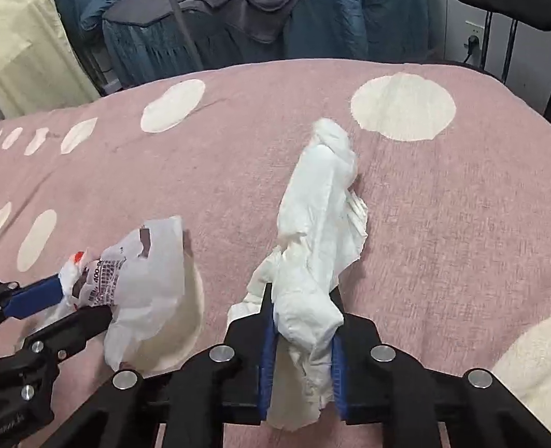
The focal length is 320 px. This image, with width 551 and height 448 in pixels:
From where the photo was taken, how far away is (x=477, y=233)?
0.116 meters

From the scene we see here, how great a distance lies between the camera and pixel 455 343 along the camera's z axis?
99 millimetres

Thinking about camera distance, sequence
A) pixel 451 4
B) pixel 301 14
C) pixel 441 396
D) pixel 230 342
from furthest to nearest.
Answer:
pixel 451 4
pixel 301 14
pixel 230 342
pixel 441 396

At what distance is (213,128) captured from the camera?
0.221 metres

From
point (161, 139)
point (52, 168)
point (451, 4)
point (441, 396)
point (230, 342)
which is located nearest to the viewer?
point (441, 396)

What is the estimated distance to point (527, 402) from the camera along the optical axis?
0.245 feet

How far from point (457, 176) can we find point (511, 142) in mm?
47

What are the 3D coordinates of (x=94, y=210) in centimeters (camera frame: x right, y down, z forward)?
(-14.4, -1.0, 22.4)

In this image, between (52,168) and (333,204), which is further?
(52,168)

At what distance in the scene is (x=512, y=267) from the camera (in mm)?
103

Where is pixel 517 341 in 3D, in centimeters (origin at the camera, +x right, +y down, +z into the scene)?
(8.7, 4.5, 8.6)

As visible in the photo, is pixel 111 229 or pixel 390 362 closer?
pixel 390 362

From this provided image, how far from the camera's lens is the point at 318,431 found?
111 millimetres

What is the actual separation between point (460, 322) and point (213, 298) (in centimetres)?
11.1

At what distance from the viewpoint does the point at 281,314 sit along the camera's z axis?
9.4 centimetres

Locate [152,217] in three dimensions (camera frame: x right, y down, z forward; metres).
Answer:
(-0.078, -0.004, 0.193)

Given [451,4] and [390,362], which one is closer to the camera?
[390,362]

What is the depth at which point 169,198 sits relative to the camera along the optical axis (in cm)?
19.7

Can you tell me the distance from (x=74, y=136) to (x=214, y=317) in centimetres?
36.2

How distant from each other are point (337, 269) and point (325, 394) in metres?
0.045

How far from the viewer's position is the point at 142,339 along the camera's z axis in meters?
0.131

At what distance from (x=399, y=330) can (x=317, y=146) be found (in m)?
0.086

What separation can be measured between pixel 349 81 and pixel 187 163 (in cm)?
12.4
